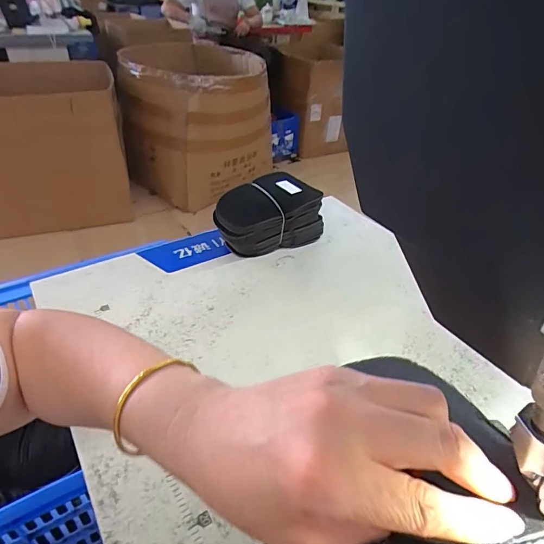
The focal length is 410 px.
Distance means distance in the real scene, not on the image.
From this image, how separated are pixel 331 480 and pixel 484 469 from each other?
6.7 centimetres

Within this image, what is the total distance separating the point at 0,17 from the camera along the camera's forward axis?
173.9 cm

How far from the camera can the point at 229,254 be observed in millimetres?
635

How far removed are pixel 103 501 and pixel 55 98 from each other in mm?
1662

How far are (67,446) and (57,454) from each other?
0.022 meters

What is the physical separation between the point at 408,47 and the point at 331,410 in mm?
128

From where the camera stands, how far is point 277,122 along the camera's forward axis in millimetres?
2738

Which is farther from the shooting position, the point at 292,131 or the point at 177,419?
the point at 292,131

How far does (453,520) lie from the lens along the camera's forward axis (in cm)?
15.4

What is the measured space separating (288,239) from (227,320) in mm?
177

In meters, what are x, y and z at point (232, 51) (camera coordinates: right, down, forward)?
(-0.215, -1.189, 2.217)

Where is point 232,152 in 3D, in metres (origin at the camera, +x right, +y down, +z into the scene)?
(-0.209, -0.623, 2.150)

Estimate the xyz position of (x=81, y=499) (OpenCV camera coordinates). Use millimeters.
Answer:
(-260, 310, 561)

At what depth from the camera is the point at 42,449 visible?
29.07 inches

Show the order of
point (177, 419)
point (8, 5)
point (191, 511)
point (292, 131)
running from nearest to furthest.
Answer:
1. point (177, 419)
2. point (191, 511)
3. point (8, 5)
4. point (292, 131)

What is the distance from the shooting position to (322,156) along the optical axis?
286.5 cm

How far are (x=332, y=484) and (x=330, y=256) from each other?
511 millimetres

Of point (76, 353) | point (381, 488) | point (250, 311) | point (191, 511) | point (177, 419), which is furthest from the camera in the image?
point (250, 311)

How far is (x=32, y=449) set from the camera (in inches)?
28.99

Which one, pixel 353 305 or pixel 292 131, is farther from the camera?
pixel 292 131

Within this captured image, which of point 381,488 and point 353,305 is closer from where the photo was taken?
point 381,488

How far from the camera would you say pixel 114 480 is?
1.184 feet

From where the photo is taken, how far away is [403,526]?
0.150 meters
